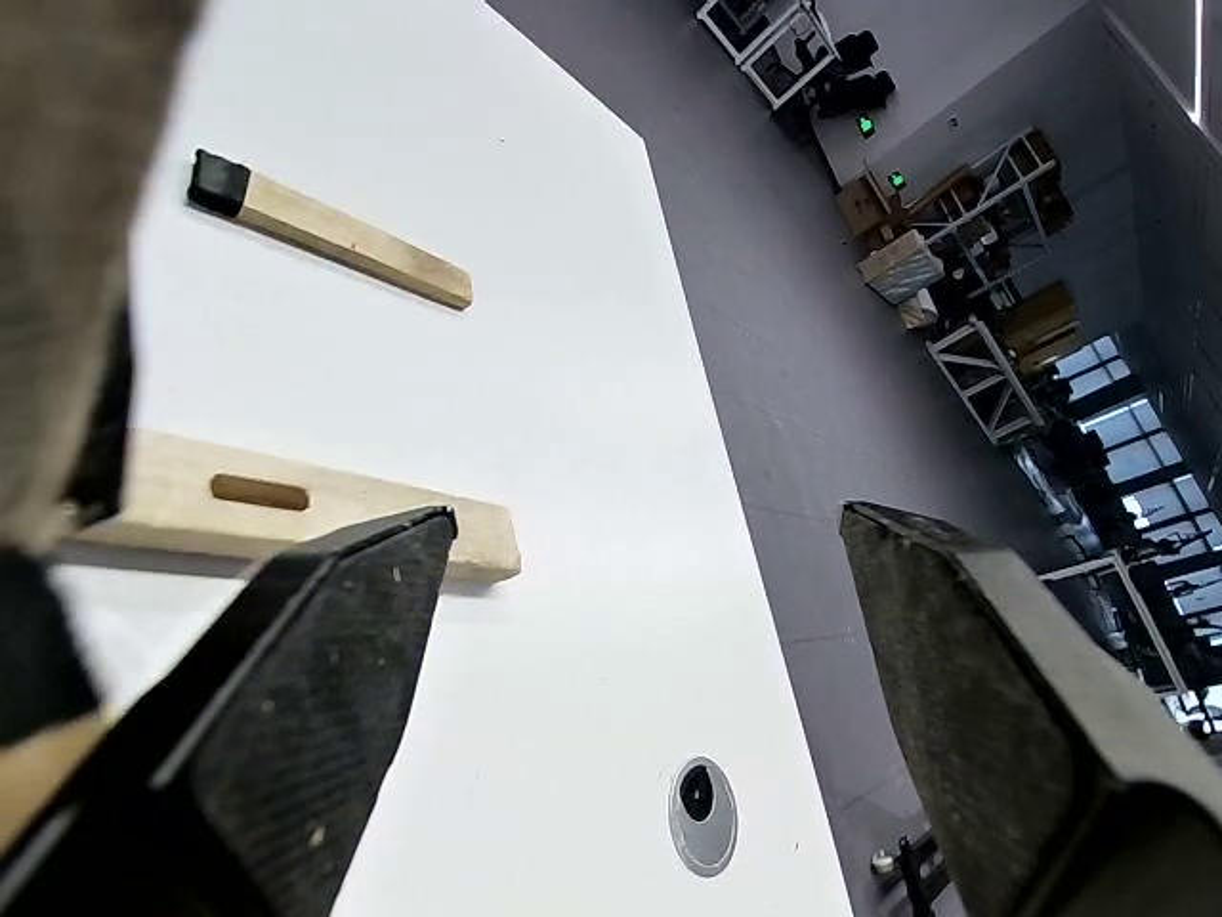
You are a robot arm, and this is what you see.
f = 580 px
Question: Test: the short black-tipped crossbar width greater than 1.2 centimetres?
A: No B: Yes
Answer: B

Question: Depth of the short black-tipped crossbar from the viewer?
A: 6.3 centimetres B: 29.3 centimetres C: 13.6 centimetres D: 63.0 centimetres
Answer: B

